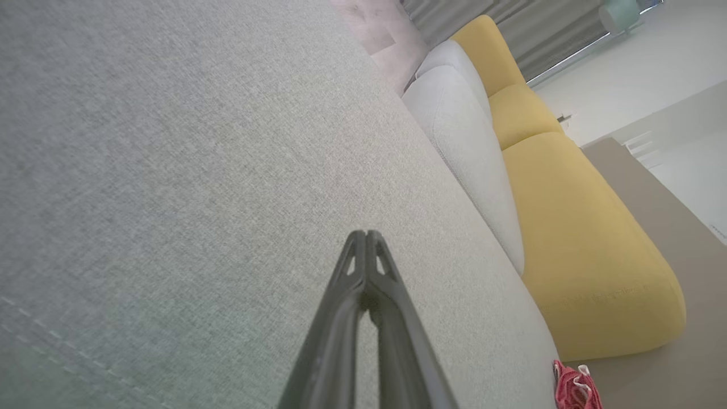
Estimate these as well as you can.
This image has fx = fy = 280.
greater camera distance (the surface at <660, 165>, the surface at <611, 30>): the surface at <611, 30>
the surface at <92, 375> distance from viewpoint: 11 cm
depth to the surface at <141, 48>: 14 cm
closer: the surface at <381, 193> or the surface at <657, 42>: the surface at <381, 193>
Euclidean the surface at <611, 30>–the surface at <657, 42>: 54 cm
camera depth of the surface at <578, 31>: 280 cm
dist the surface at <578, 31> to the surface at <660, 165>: 215 cm
